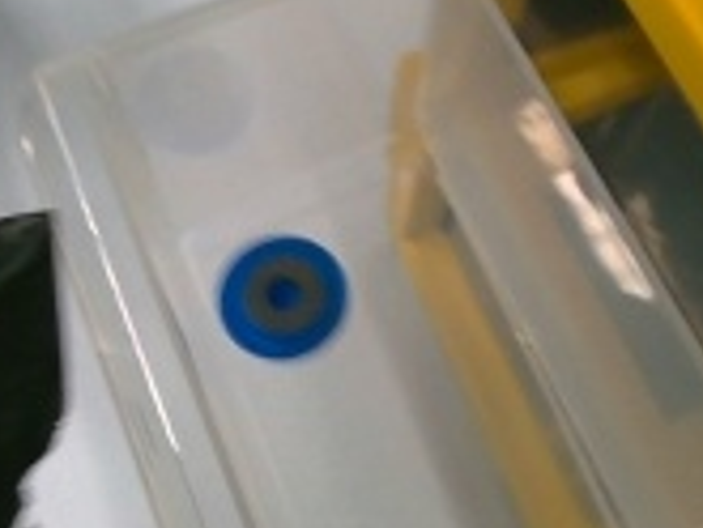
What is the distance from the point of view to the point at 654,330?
14.6 cm

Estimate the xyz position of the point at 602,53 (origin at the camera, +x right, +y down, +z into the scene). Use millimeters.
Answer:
(65, -54, 233)

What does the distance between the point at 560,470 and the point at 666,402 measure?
6.24 inches

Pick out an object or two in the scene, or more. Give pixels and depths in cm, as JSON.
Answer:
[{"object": "blue disc", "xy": [283, 300], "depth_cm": 20.5}]

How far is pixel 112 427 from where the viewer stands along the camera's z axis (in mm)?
323

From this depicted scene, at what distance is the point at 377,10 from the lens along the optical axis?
16.8cm

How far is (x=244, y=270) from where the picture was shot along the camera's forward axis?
20.2 centimetres

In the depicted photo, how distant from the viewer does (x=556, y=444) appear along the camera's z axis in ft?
0.999

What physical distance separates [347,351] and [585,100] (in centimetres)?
14.1

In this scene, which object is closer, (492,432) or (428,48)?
(428,48)

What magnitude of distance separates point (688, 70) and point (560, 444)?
0.620 feet

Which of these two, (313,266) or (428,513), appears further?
(428,513)

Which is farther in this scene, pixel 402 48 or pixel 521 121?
pixel 402 48

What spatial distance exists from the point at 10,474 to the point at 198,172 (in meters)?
0.120

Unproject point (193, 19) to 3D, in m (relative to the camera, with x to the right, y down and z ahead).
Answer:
(-0.026, -0.040, 0.149)

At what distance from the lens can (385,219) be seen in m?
0.352

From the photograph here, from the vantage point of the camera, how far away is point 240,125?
186mm

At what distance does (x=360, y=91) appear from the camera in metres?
0.194
